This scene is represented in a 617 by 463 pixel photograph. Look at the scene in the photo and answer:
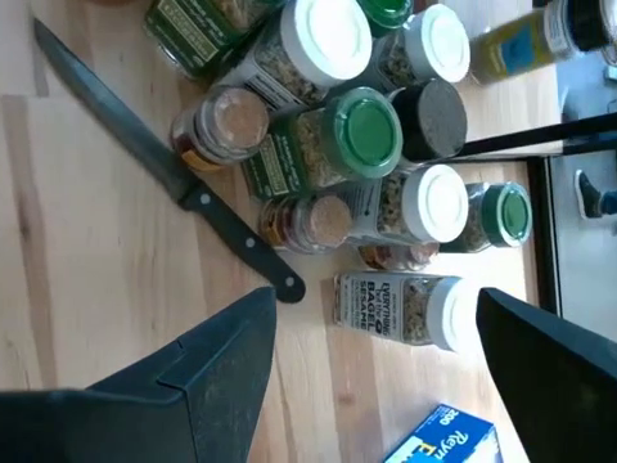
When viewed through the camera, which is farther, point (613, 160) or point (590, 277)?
point (613, 160)

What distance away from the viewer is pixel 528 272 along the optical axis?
1.569 ft

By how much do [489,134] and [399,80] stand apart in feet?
0.518

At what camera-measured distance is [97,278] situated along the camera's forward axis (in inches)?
9.18

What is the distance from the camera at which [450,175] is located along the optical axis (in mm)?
236

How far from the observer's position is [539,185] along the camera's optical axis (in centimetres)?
46.8

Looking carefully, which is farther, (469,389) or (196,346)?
(469,389)

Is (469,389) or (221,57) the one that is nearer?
(221,57)

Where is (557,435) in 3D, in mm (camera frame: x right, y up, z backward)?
(44, -36, -70)

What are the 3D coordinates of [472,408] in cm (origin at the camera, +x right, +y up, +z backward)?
(16.7, -18.0, -40.9)

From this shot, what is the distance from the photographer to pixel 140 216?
0.806 feet

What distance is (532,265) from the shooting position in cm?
48.2

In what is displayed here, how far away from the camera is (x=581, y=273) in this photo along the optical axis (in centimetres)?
228.3

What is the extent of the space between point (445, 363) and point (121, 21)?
37.1 centimetres

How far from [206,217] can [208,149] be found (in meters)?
0.051

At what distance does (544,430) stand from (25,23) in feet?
0.902

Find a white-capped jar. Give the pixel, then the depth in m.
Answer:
(399,309), 0.261 m

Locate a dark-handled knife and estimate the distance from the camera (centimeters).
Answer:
(178, 193), 25.2 centimeters

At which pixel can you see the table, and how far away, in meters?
(25,257), 0.216 meters

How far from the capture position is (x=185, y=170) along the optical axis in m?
0.254
